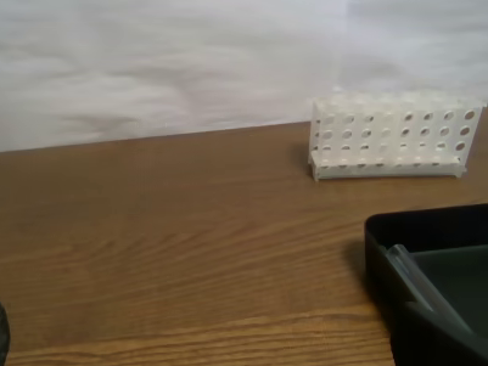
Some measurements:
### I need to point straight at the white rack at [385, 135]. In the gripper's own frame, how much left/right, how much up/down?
Right: 198 millimeters, down: 86 millimeters

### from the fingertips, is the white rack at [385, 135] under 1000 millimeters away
Yes

